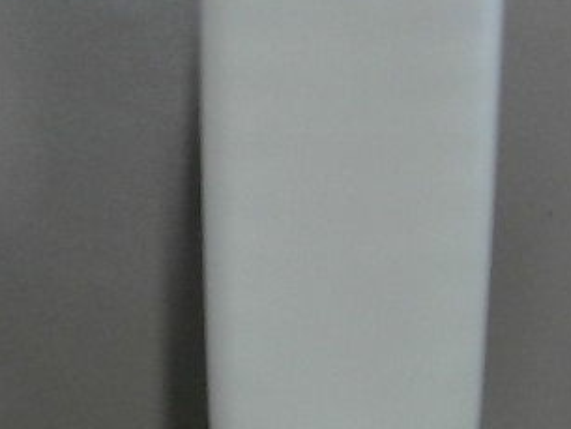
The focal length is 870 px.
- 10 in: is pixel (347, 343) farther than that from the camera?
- no
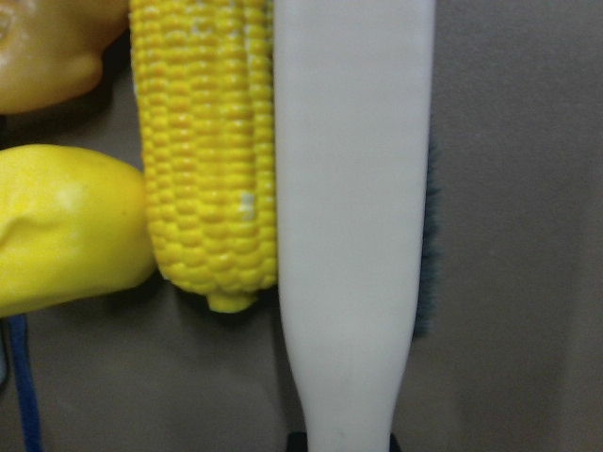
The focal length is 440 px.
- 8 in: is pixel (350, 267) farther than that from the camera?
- no
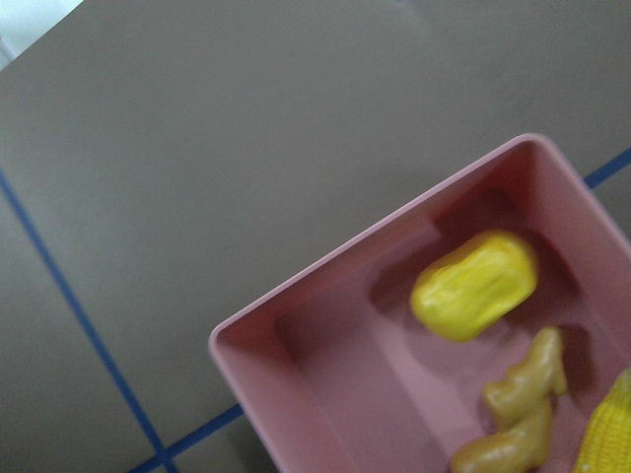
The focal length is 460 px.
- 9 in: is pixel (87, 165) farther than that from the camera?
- yes
